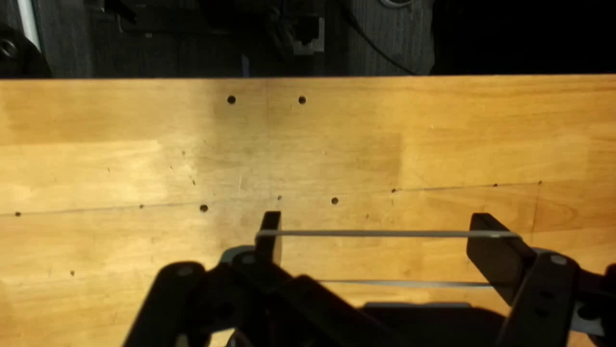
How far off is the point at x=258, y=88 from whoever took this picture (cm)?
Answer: Approximately 40.8 cm.
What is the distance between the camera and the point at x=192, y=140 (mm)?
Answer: It's about 409 mm away.
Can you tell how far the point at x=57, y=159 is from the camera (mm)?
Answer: Somewhere near 391 mm.
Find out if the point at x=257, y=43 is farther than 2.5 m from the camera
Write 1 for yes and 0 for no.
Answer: 0
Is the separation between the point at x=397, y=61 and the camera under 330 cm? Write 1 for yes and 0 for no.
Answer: 1
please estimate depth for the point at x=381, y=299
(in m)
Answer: Its depth is about 0.489 m.
